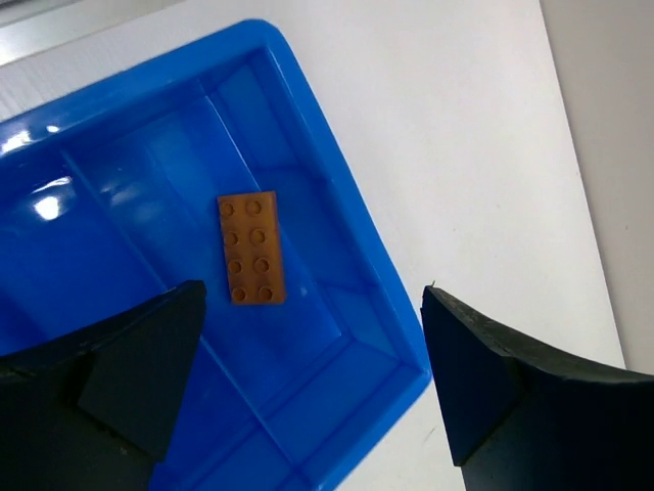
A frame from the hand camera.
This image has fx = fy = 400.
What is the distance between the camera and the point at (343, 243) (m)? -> Approx. 0.201 m
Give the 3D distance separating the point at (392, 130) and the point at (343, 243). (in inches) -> Approx. 5.4 in
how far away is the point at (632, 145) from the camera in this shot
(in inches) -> Approx. 15.9 in
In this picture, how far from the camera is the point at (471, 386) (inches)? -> Approx. 3.8 in
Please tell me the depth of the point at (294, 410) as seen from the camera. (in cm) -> Approx. 24.2 cm
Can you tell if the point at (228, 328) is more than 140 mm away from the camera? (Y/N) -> Y
